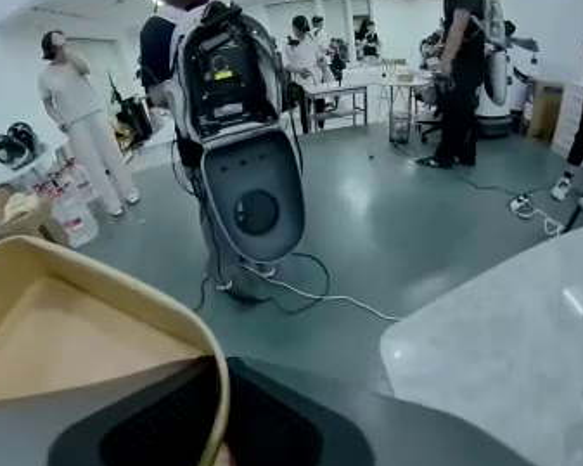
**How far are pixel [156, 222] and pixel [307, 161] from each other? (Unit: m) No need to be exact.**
1.4

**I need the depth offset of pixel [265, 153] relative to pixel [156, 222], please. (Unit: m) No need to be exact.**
-1.0

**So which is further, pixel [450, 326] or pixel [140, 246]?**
pixel [140, 246]

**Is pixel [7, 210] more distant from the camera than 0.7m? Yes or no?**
yes

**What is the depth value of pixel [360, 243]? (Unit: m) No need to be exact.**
1.5

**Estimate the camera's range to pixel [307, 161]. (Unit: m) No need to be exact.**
2.4

